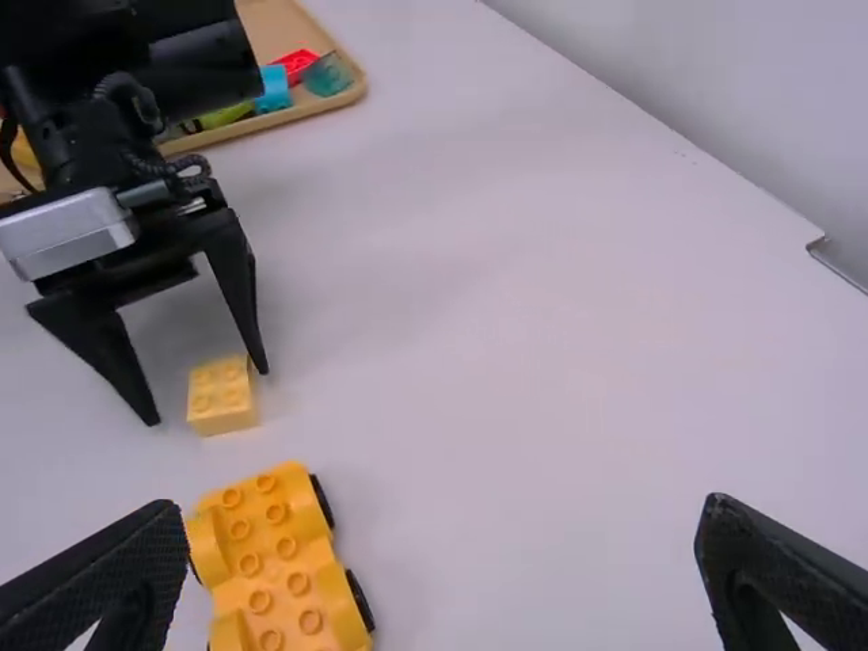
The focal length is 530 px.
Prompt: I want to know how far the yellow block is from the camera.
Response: 0.274 m

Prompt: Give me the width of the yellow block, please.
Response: 0.033 m

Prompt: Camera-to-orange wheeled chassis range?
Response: 0.225 m

